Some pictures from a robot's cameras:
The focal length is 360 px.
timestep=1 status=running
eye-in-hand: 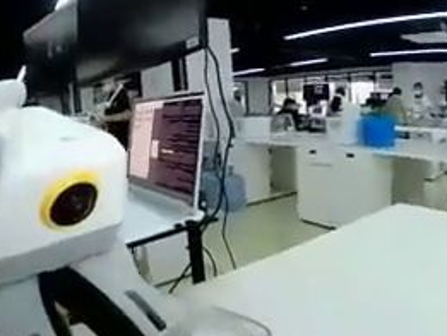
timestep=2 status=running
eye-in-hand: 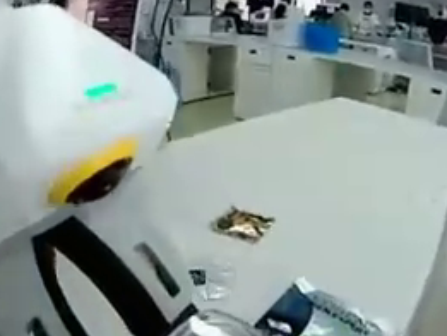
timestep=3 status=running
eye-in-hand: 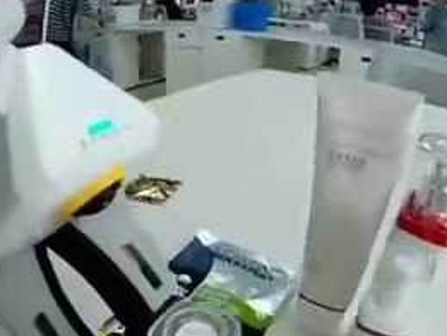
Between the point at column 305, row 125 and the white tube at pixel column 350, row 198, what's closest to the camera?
the white tube at pixel column 350, row 198

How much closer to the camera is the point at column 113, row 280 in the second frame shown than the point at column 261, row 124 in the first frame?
3.94 m

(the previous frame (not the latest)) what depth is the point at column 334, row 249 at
0.40 m

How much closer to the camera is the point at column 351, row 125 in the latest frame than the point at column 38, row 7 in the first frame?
3.22 m

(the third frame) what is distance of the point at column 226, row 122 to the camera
0.69 m

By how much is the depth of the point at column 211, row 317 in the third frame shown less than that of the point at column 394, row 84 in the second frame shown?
3.60 m

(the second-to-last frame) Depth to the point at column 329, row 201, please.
0.51 m

